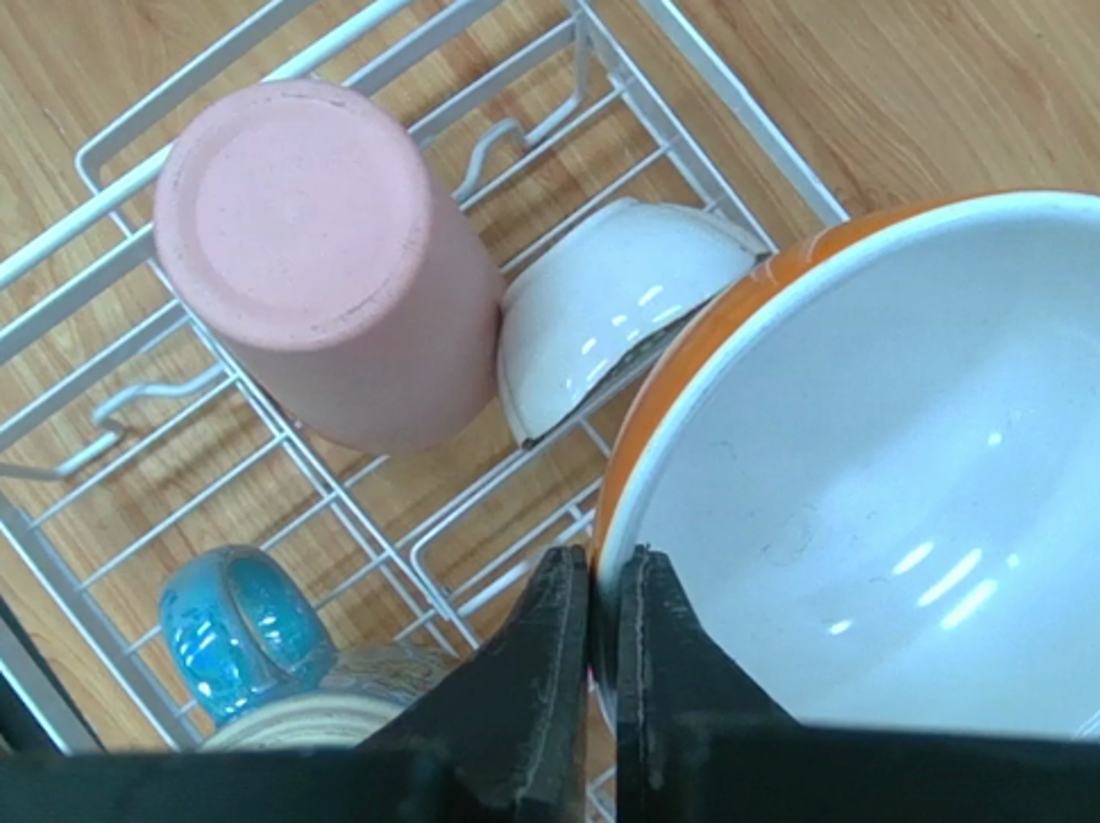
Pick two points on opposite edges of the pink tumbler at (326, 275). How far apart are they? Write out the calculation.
Real span ≈ 5.7 cm
Edges: (237, 357), (431, 180)
Span in the image = √((431 − 237)² + (357 − 180)²) = 263 px
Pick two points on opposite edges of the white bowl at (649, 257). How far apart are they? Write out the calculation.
Real span ≈ 7.5 cm
Edges: (499, 380), (706, 213)
Span in the image = √((706 − 499)² + (380 − 213)²) = 266 px
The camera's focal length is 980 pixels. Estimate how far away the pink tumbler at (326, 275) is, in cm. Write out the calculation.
Depth = focal length × real span / span in the image = 980 × 5.7 / 263 = 21.2 cm
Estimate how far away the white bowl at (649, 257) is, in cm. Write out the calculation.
Depth = focal length × real span / span in the image = 980 × 7.5 / 266 = 27.6 cm
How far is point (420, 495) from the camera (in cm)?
37.7
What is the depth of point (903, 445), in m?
0.179
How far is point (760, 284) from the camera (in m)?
0.133
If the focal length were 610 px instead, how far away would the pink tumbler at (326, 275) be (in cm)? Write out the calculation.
Depth = focal length × real span / span in the image = 610 × 5.7 / 263 = 13.2 cm
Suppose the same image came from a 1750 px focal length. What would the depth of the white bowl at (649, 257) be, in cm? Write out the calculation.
Depth = focal length × real span / span in the image = 1750 × 7.5 / 266 = 49.3 cm
